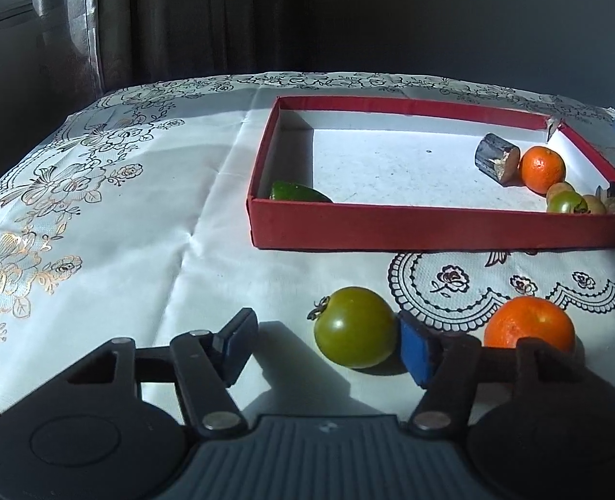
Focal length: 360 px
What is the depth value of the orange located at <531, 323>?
13.0 cm

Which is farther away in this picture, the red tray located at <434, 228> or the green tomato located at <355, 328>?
the red tray

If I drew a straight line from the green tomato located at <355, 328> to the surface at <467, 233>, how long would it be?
10.9 cm

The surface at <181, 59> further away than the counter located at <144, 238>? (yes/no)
yes

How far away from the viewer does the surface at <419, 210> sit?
18.5 cm

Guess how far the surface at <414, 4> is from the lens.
96.6 cm

